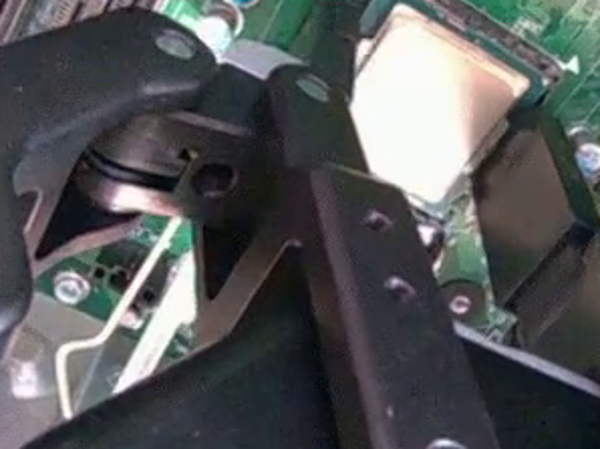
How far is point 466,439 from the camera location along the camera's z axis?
0.07 meters

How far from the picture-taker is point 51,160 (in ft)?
0.29

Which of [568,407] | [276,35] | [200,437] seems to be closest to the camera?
[200,437]

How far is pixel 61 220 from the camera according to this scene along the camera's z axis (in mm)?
101

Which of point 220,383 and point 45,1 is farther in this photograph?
point 45,1

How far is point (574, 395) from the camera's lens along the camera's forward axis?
91 millimetres

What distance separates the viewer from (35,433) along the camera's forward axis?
0.232 feet

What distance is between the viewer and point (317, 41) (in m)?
0.13

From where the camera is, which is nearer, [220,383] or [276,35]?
[220,383]

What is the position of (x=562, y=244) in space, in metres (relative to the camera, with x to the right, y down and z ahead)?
(0.042, 0.003, 0.126)

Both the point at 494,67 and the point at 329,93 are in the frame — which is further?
the point at 494,67

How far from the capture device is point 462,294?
18.0 cm

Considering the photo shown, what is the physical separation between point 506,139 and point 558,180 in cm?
1.8

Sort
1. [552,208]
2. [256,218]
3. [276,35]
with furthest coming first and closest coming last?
[276,35] → [552,208] → [256,218]

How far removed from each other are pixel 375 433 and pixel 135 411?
0.064 feet

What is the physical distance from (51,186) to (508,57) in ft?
0.29

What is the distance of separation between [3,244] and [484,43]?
10.0cm

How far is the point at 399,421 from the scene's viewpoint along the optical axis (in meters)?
0.07

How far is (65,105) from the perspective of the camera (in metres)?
0.09

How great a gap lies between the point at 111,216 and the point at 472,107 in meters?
0.07

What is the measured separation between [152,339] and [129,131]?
0.242 feet

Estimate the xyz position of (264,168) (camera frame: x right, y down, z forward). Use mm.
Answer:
(-4, -8, 106)

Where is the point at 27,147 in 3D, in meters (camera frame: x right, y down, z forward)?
(-0.027, -0.008, 0.082)
